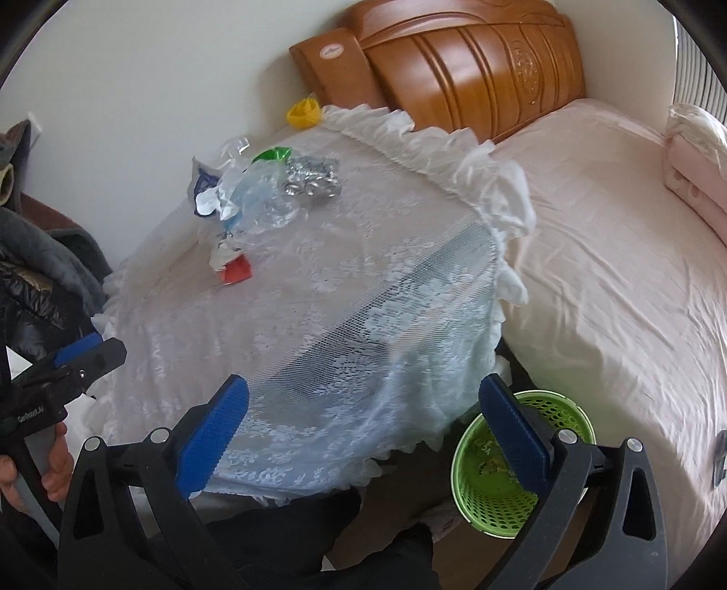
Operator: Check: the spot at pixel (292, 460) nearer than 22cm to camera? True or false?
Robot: false
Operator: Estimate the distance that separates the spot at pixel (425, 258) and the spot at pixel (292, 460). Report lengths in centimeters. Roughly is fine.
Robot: 33cm
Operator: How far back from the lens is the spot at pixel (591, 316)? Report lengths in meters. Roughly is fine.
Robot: 0.44m
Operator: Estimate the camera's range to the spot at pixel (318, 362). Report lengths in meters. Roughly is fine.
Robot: 0.26m
